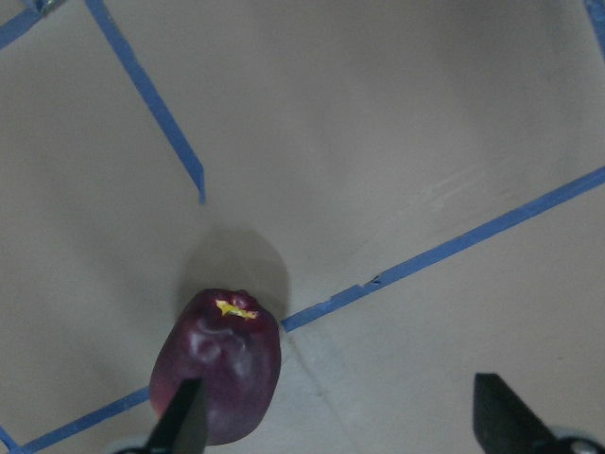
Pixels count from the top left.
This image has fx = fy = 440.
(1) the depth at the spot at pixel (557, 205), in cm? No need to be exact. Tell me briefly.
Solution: 27 centimeters or so.
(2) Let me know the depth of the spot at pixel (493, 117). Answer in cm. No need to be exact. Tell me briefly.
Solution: About 25 centimeters from the camera.
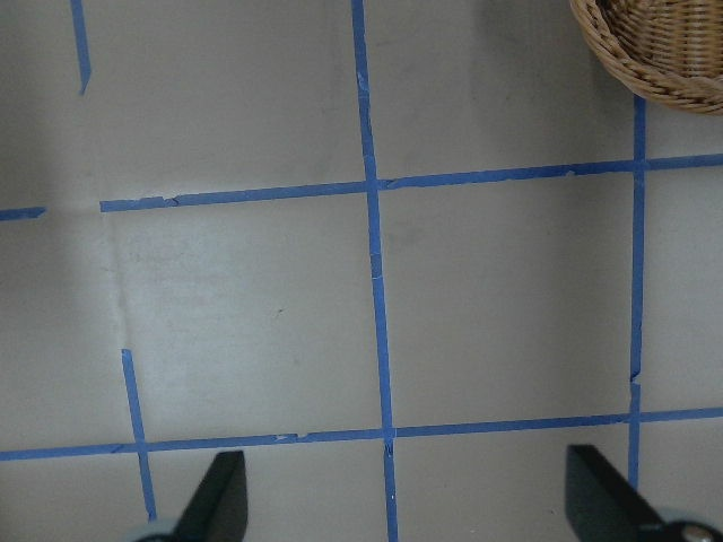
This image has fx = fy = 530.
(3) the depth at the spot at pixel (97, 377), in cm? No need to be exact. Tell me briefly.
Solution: 51 centimeters or so.
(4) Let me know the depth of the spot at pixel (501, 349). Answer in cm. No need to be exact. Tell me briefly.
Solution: About 50 centimeters from the camera.
